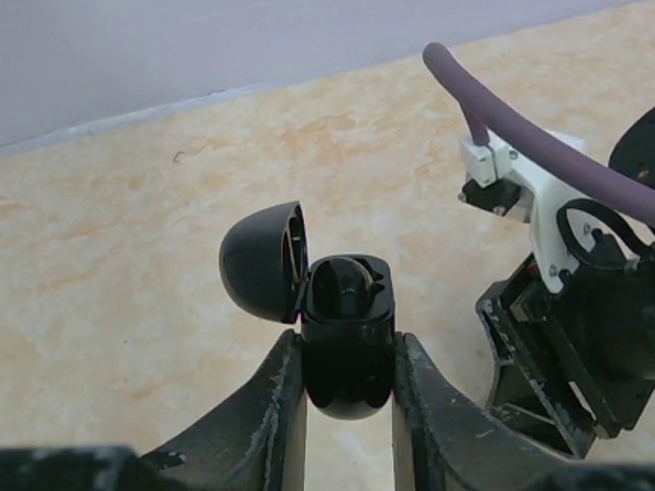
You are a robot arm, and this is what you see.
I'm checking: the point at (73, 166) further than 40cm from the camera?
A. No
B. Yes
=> B. Yes
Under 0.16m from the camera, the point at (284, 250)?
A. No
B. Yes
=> B. Yes
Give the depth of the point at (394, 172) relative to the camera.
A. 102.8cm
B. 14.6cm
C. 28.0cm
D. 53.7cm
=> D. 53.7cm
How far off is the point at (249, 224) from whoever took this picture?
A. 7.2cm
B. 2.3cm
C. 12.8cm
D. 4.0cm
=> C. 12.8cm
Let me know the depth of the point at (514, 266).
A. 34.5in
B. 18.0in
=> B. 18.0in
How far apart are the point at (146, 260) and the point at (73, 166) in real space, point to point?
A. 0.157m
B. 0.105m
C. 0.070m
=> A. 0.157m
